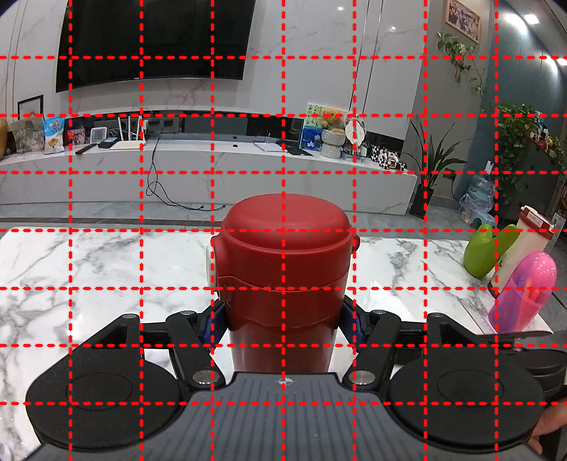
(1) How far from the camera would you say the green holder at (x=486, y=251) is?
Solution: ~1.4 ft
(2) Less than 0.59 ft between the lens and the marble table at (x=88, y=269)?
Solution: nope
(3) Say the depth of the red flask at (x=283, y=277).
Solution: ~0.3 ft
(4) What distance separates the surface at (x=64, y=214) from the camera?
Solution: ~3.6 ft
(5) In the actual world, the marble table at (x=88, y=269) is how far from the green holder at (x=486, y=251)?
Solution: ~2.3 ft
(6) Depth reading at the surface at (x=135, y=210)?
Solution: ~4.1 ft
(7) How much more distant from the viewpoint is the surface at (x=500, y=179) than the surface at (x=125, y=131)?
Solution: ~1.8 ft
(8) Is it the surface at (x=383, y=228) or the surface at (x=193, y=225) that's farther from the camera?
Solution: the surface at (x=383, y=228)
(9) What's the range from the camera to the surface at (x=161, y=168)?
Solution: ~4.1 ft
